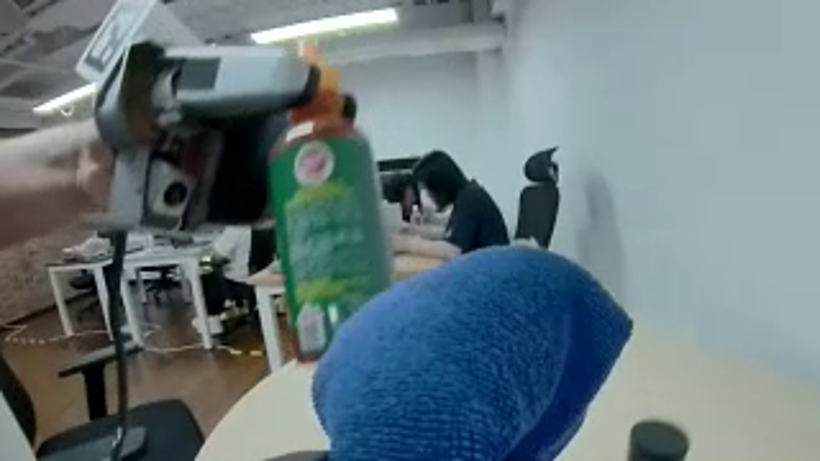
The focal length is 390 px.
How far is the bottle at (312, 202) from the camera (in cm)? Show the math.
Real size ≈ 4.9 cm
Edge pixels: (275, 208), (378, 193)
Size in the image = √((378 − 275)² + (208 − 193)²) = 104 px
Depth = focal length × real size ÷ size in the image = 390 × 4.9 ÷ 104 = 18.4 cm
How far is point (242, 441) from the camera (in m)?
0.51
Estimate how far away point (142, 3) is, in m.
0.18
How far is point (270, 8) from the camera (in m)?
3.16
